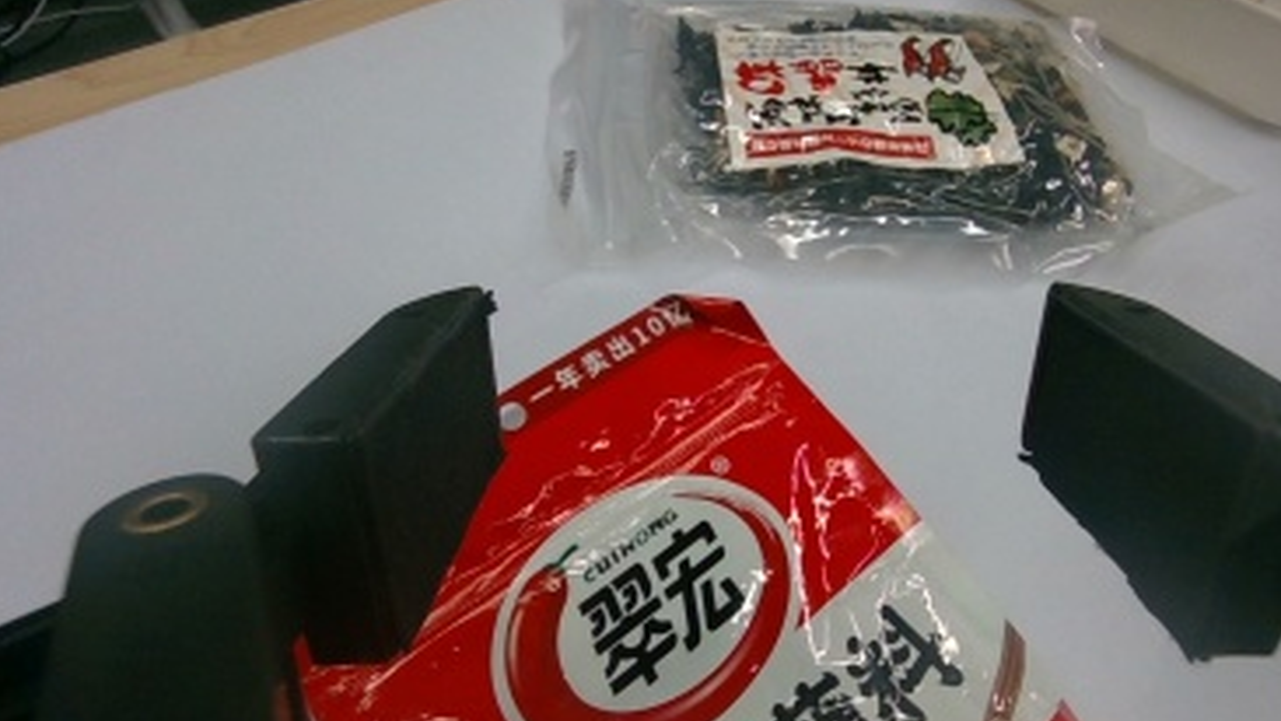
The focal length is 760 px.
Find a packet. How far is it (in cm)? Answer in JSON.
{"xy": [824, 131], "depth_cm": 31.1}
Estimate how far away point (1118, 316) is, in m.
0.093
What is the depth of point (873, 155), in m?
0.305
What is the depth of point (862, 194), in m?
0.295
